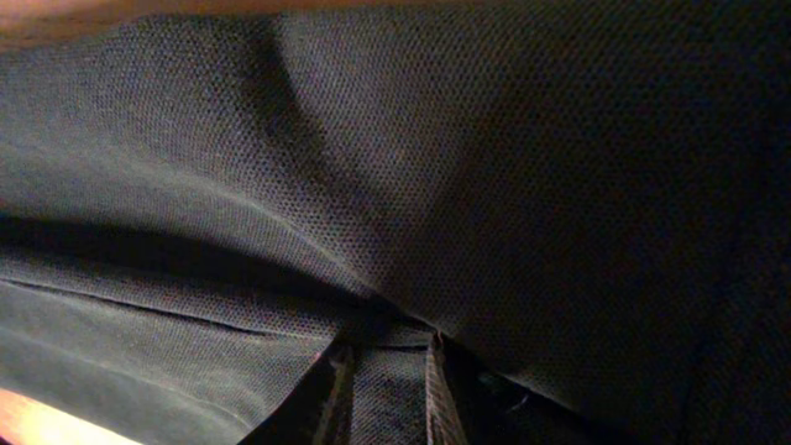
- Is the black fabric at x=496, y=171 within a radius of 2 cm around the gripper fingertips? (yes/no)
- no
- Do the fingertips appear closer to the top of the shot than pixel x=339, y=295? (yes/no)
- no
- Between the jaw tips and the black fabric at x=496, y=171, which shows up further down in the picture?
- the jaw tips
